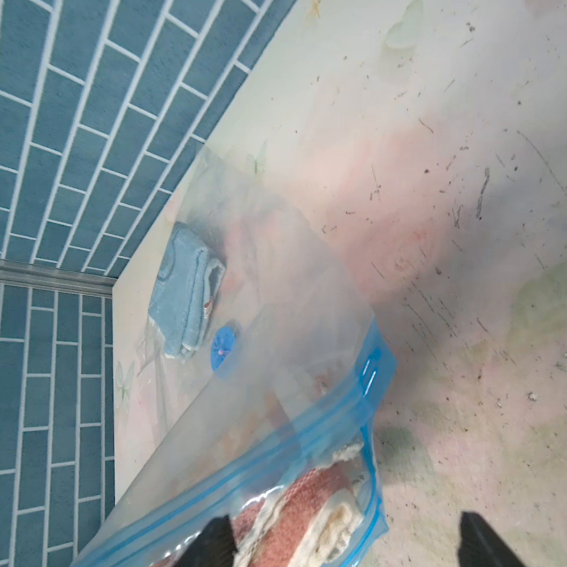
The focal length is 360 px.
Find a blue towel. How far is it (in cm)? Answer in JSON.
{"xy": [190, 275], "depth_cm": 44.6}
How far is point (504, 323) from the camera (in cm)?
20.0
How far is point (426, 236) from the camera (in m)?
0.240
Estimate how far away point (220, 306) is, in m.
0.428
